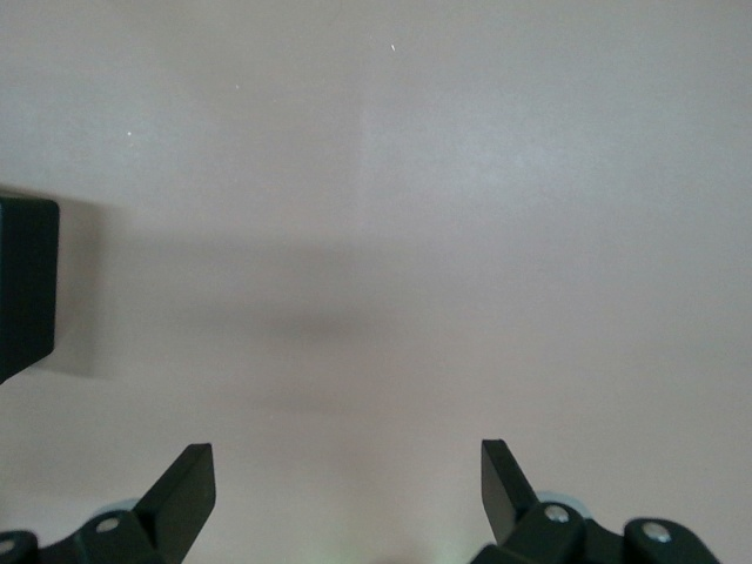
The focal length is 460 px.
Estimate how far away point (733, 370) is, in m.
0.583
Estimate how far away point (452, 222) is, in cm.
57.3
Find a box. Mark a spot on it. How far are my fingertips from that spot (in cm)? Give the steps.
Where the fingertips would meet: pixel (349, 449), depth ≈ 16.4 cm
Box: pixel (25, 282), depth ≈ 55.6 cm
Ahead = object depth - fingertip depth = 55.6 - 16.4 = 39.2 cm
Right of the fingertips ≈ -42.6 cm
Down from the fingertips ≈ -6.1 cm
Straight-line distance = √(ahead² + right² + down²) = √(39.2² + (-42.6)² + (-6.1)²) = 58.2 cm
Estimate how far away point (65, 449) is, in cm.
67.7
